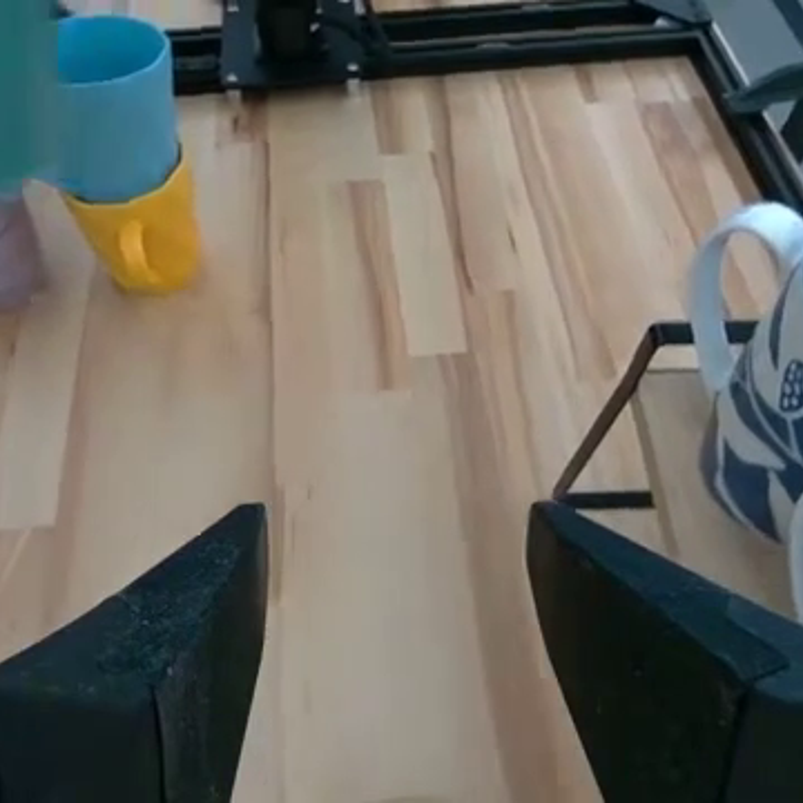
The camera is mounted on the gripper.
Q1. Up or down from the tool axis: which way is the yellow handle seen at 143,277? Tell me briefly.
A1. Shift down.

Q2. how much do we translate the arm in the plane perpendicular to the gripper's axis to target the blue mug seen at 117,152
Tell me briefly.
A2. That's 141 mm left and 46 mm up.

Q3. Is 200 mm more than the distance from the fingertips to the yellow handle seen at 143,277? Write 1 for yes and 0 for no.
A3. 0

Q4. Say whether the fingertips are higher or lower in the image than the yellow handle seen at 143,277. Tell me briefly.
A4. The fingertips are lower in the image.

